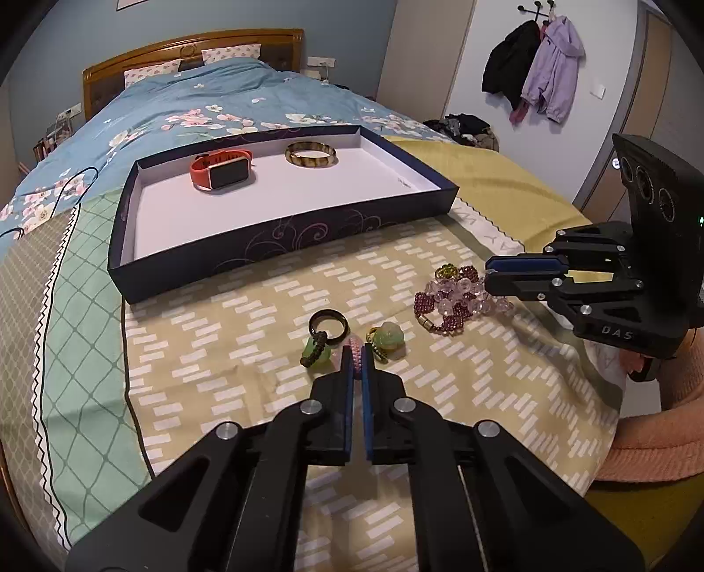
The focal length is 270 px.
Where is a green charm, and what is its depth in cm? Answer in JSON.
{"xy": [387, 336], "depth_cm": 14.4}
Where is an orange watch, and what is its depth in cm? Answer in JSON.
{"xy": [216, 169], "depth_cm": 21.2}
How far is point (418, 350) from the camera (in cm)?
15.3
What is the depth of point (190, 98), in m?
0.759
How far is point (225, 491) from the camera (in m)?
0.047
